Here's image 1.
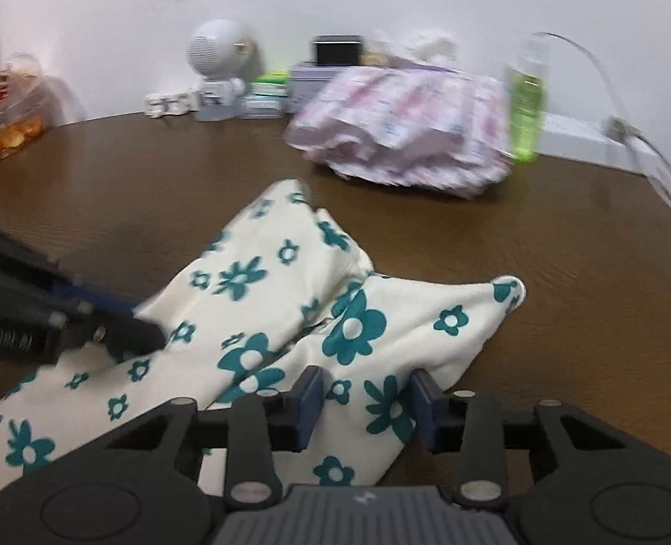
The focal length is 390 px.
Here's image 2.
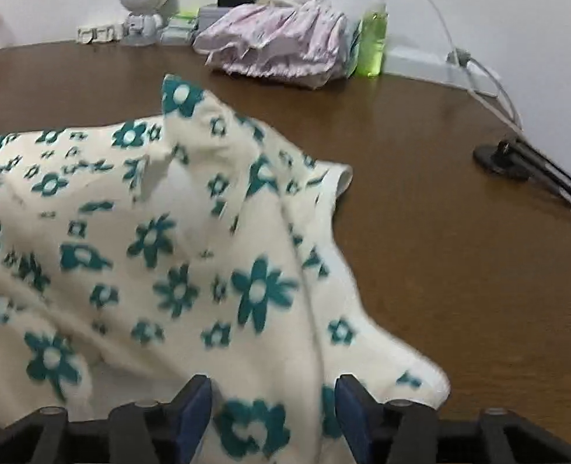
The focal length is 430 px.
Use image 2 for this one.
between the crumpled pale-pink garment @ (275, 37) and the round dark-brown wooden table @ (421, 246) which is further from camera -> the crumpled pale-pink garment
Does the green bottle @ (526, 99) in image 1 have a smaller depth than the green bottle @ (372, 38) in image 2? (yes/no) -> yes
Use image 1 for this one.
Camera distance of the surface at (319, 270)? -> ~19.8 centimetres
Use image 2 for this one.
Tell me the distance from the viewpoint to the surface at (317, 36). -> ~44.2 centimetres
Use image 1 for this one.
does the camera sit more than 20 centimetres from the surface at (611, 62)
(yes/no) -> yes
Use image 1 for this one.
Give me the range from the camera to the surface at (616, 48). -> ~33.5 centimetres
